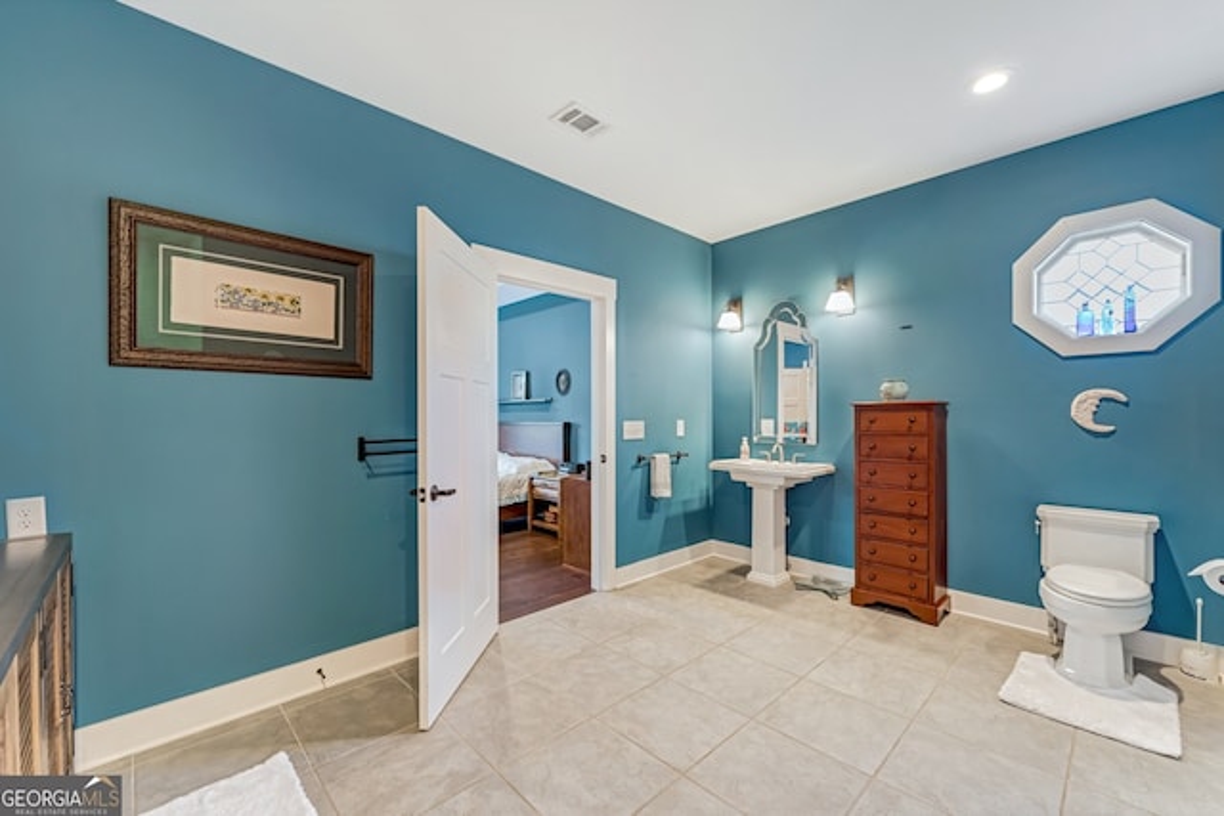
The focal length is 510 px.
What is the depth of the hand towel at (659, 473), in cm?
398.4
